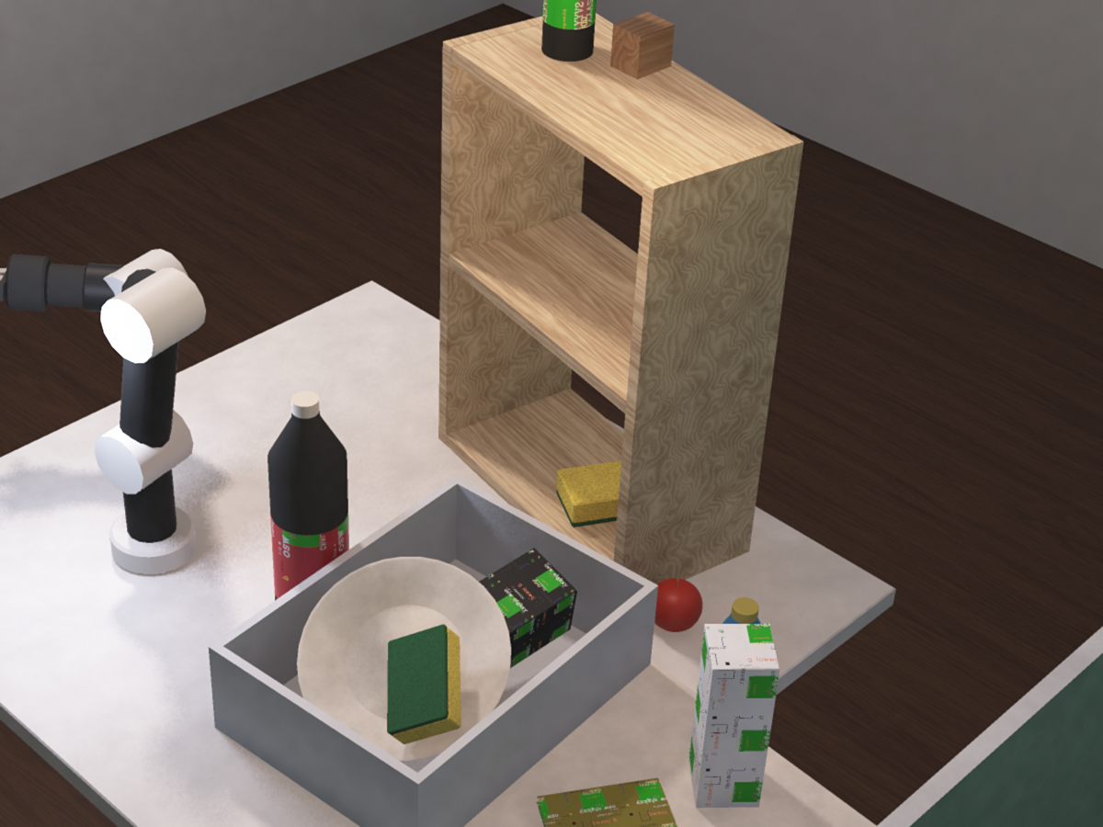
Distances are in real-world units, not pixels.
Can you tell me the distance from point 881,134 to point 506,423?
2356 mm

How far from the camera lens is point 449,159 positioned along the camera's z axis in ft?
7.670

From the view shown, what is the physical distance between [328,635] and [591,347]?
0.451 metres

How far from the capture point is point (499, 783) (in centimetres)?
207.3

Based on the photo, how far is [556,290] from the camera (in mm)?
2356

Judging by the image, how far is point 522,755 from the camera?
82.29 inches

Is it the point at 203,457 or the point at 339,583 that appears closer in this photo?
the point at 339,583

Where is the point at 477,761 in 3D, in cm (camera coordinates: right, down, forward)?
(-7.6, 35.8, 201.2)

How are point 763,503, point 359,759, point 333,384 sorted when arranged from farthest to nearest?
point 763,503, point 333,384, point 359,759

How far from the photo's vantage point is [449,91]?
90.04 inches

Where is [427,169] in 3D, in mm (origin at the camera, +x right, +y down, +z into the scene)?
(-294, -580, 4643)

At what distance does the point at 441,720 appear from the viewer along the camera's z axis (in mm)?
2007

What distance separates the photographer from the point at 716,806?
2081 mm

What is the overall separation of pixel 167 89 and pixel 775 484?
1.888 metres

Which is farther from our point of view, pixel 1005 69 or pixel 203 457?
pixel 1005 69

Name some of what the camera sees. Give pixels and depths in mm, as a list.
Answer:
- sponge [424, 685]: 2033 mm
- box [733, 715]: 2003 mm

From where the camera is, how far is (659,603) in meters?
2.276

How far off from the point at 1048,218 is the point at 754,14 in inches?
35.68
